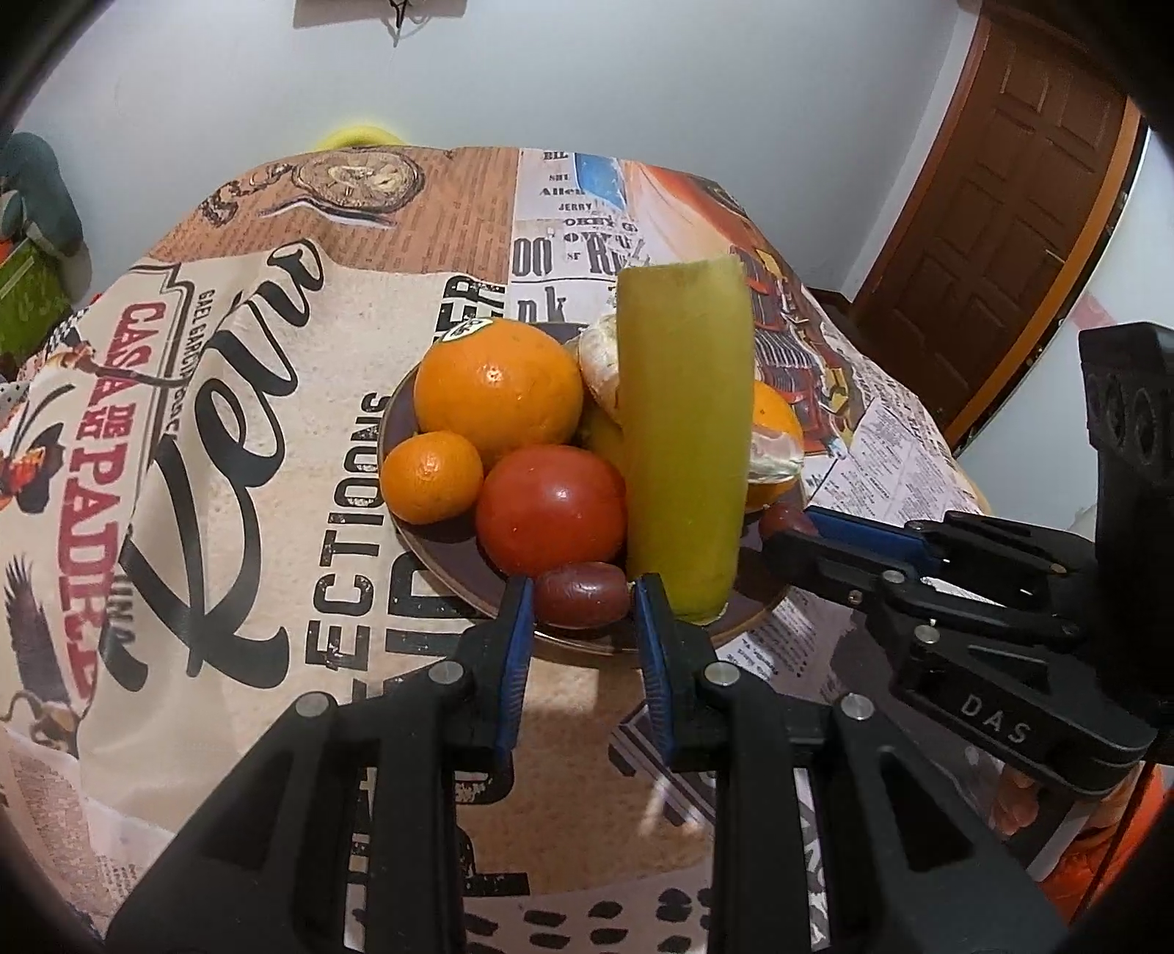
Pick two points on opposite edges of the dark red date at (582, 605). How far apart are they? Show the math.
Actual size ~ 1.9 cm
Endpoints: (582, 563), (582, 629)
Size in the image = 629 - 563 = 66 px
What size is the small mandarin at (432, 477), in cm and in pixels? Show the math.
Actual size ~ 2.7 cm
Endpoints: (421, 434), (443, 520)
Size in the image = sqrt((443 - 421)**2 + (520 - 434)**2) = 89 px
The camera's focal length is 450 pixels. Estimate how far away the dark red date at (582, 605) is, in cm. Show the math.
Distance = focal length * actual size / size in the image = 450 * 1.9 / 66 = 13.0 cm
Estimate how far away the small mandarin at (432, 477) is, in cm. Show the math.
Distance = focal length * actual size / size in the image = 450 * 2.7 / 89 = 13.7 cm
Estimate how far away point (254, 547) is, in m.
0.14
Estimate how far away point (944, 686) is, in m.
0.07
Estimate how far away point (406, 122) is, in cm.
79.3
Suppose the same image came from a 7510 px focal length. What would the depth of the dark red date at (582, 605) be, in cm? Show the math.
Distance = focal length * actual size / size in the image = 7510 * 1.9 / 66 = 216.2 cm
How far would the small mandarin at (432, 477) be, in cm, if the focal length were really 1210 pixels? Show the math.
Distance = focal length * actual size / size in the image = 1210 * 2.7 / 89 = 36.7 cm
